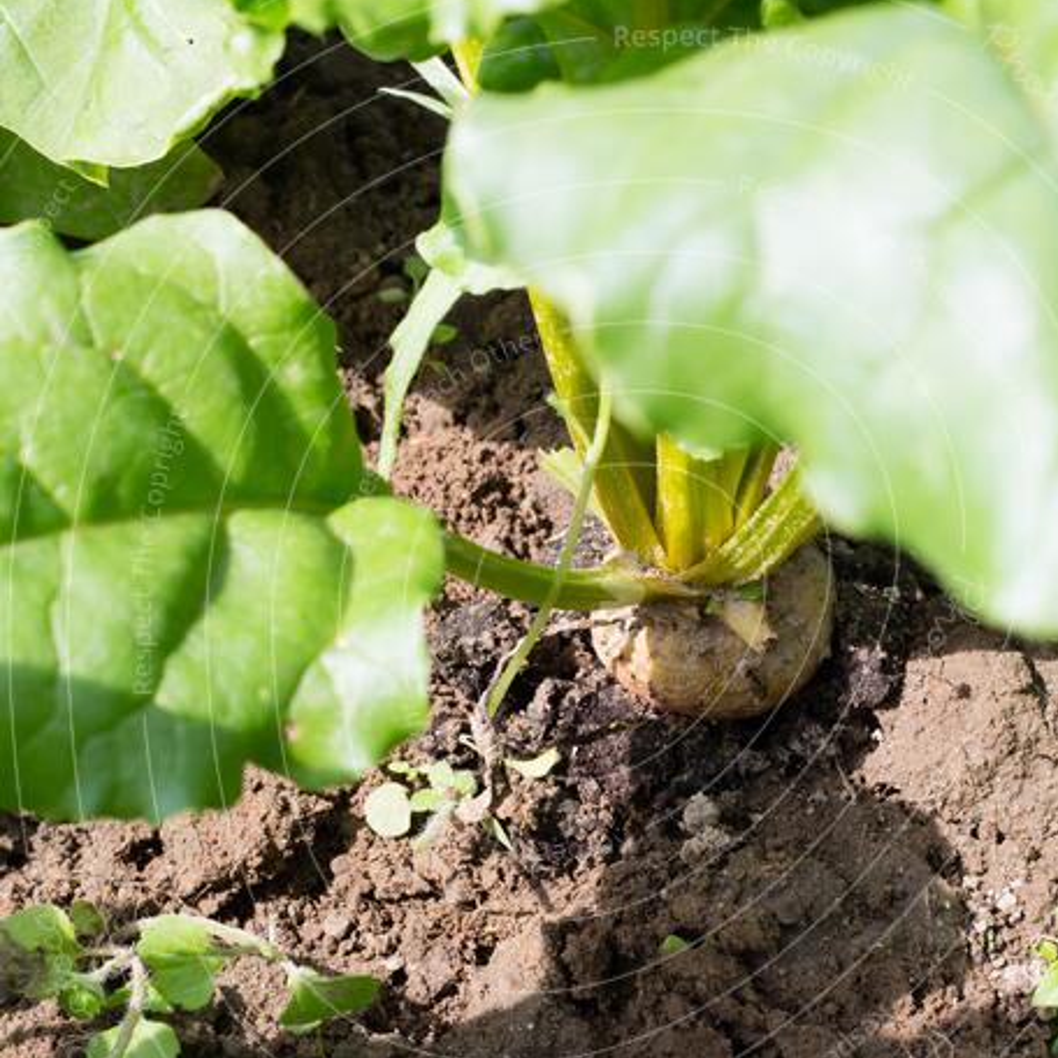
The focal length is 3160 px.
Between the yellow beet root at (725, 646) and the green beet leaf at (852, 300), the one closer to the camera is the green beet leaf.
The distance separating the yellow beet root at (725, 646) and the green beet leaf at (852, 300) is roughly 23 centimeters.
